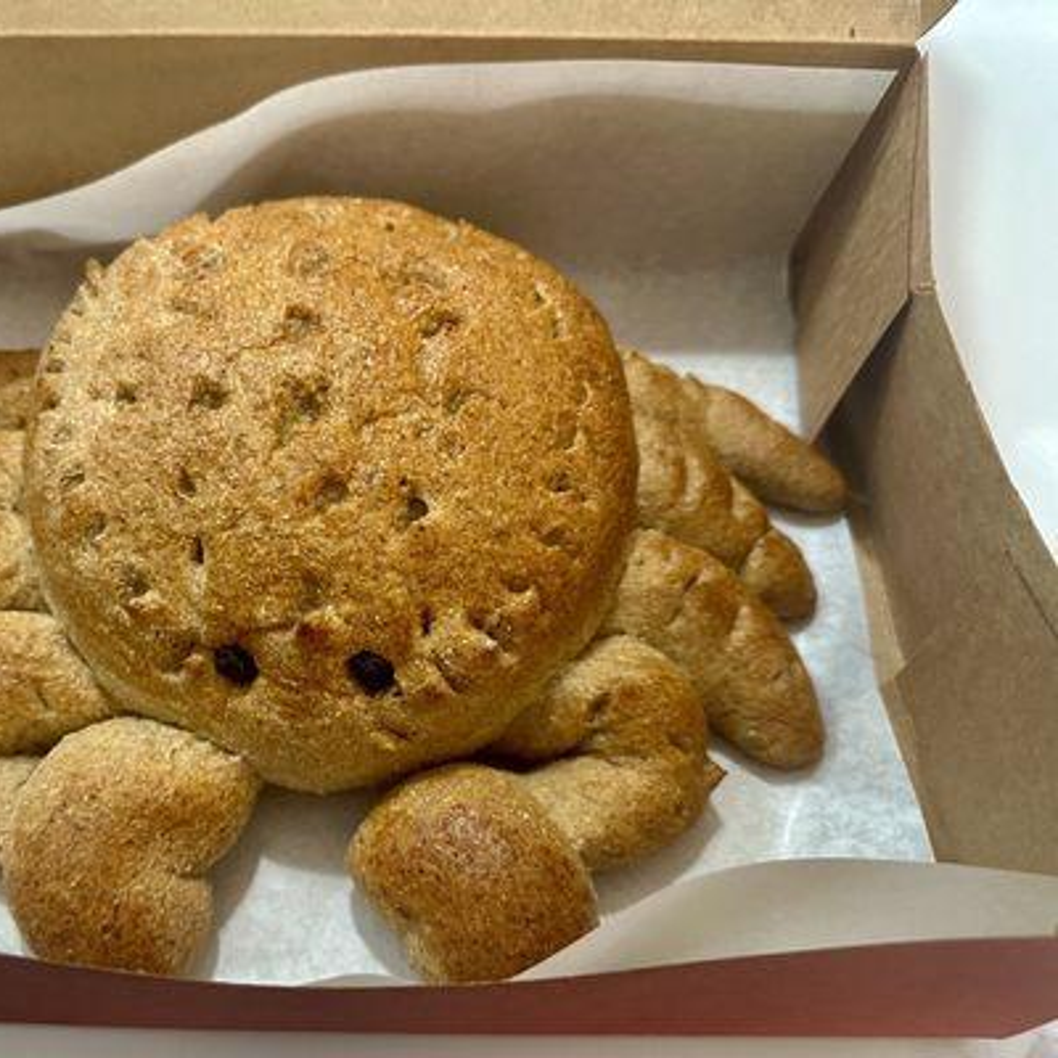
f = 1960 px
1. Distance of the crab shaped bread at [310, 580] from the lens?
A. 95.7 centimeters
B. 46.0 centimeters
B
2. Estimate the true distance between the bread leg at [538, 821] and the crab shaped bread at [310, 580].
A. 4.7 centimeters
B. 1.6 centimeters
C. 2.7 centimeters
D. 8.0 centimeters
D
3. is the camera less than 77 centimeters away from the bread leg at [538, 821]
A. Yes
B. No
A
4. Estimate the distance that separates the spot at [38, 19] and the spot at [532, 760].
A. 23.5 centimeters
B. 86.7 centimeters
C. 166.7 centimeters
D. 45.1 centimeters
A
5. Let me know the depth of the spot at [38, 19].
A. 27.1 centimeters
B. 52.2 centimeters
C. 14.1 centimeters
B
6. How far away from the viewer does the spot at [532, 760] sit?
A. 49.3 centimeters
B. 333.5 centimeters
C. 93.3 centimeters
D. 176.4 centimeters
A
7. Tell me the distance between the spot at [355, 252] and the spot at [974, 122].
A. 17.6 centimeters
B. 133.3 centimeters
C. 67.9 centimeters
D. 34.6 centimeters
A
